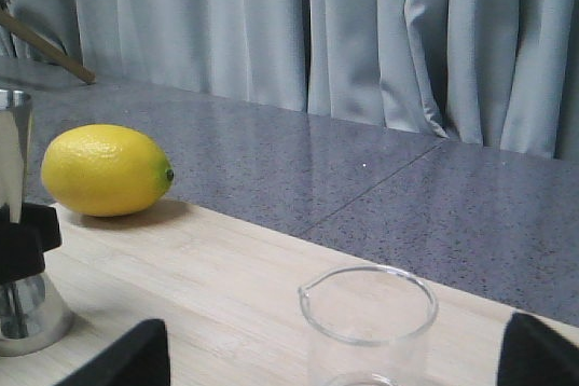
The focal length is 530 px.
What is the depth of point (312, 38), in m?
0.680
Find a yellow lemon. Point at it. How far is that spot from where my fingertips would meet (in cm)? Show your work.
Where the fingertips would meet: at (344, 352), depth ≈ 11.7 cm
Yellow lemon: at (104, 169), depth ≈ 34.1 cm
Forward = object depth - fingertip depth = 34.1 - 11.7 = 22.4 cm
Right of the fingertips ≈ -15.3 cm
Down from the fingertips ≈ -5.7 cm
Total distance = sqrt(forward^2 + right^2 + down^2) = sqrt(22.4^2 + (-15.3)^2 + (-5.7)^2) = 27.7 cm
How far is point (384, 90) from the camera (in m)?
0.652
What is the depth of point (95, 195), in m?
0.346
